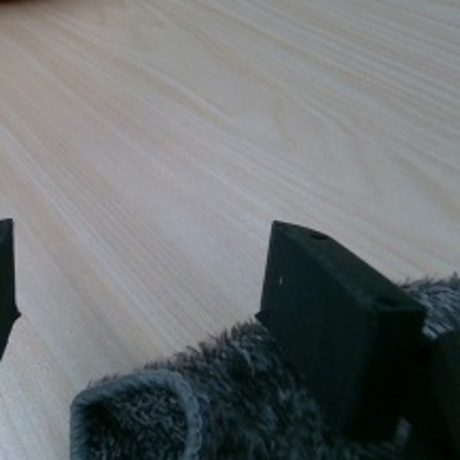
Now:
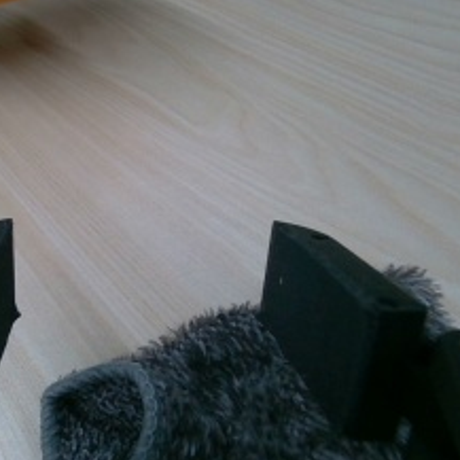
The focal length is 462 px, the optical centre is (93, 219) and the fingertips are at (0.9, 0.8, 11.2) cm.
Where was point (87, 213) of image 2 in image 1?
[114, 205]
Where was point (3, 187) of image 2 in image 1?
[24, 176]
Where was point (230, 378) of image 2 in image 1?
[275, 390]
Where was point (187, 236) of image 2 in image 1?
[221, 233]
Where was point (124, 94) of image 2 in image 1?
[151, 80]
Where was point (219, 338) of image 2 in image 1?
[265, 347]
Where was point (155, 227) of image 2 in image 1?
[187, 223]
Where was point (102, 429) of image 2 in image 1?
[134, 439]
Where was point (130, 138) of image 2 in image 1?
[158, 127]
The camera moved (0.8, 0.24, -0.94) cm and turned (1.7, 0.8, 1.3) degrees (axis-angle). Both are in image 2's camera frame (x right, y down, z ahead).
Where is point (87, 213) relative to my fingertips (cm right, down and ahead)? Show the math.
In image 1: (114, 205)
Lens distortion: small
Without the rotation = (114, 205) rotated by (-1.7, -0.8, -1.3) degrees = (107, 218)
Parallax in x = 107 − 87 = 20 px
Pixels from centre = 107 − 93 = 14 px
Depth = (focal length × move right − pixels from centre × move ahead) / parallax = (462 × 0.8 − 14 × (-0.94)) / 20 = (369.6 − (-13.16)) / 20 = 382.76 / 20 = 19.1 cm
Right of the camera = (x − centre x) × depth / focal length = (87 − 93) × 19.1 / 462 = -0.2 cm
Down from the camera = (y − centre y) × depth / focal length = (213 − 219) × 19.1 / 462 = -0.2 cm
From the fingertips = (right, down, depth) − fingertips = (-0.2, -0.2, 19.1) − (0.9, 0.8, 11.2) = (-1.1, -1.0, 7.9) cm
Would closing now pinch that exact spot? no
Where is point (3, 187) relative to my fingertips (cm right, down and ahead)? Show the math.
In image 1: (24, 176)
Lens distortion: small
Without the rotation = (24, 176) rotated by (-1.7, -0.8, -1.3) degrees = (17, 191)
Parallax in x = 17 − 3 = 14 px
Pixels from centre = 17 − 93 = -76 px
Depth = (focal length × move right − pixels from centre × move ahead) / parallax = (462 × 0.8 − (-76) × (-0.94)) / 14 = (369.6 − 71.44) / 14 = 298.16 / 14 = 21.3 cm
Right of the camera = (x − centre x) × depth / focal length = (3 − 93) × 21.3 / 462 = -4.1 cm
Down from the camera = (y − centre y) × depth / focal length = (187 − 219) × 21.3 / 462 = -1.5 cm
From the fingertips = (right, down, depth) − fingertips = (-4.1, -1.5, 21.3) − (0.9, 0.8, 11.2) = (-5.0, -2.3, 10.1) cm
Would closing now pinch that exact spot? no
